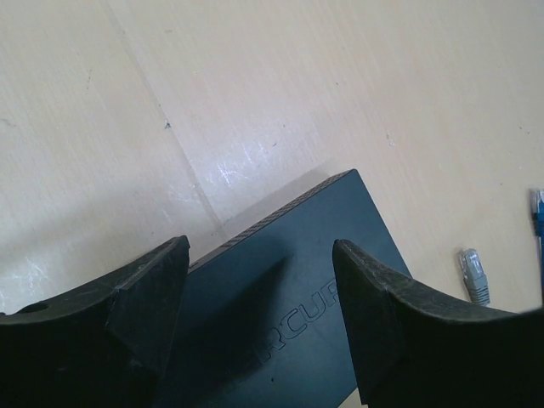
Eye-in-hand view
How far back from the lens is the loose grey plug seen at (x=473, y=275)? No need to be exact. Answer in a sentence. From the lens, the loose grey plug seen at (x=473, y=275) is about 0.24 meters away.
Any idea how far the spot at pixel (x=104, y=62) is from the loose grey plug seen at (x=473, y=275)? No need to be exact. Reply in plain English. Straight-line distance, the spot at pixel (x=104, y=62) to the loose grey plug seen at (x=473, y=275): 0.27 meters.
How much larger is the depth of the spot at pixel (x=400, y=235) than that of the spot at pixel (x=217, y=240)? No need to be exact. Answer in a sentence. How much farther the spot at pixel (x=400, y=235) is than the spot at pixel (x=217, y=240) from the camera: 0.06 meters.
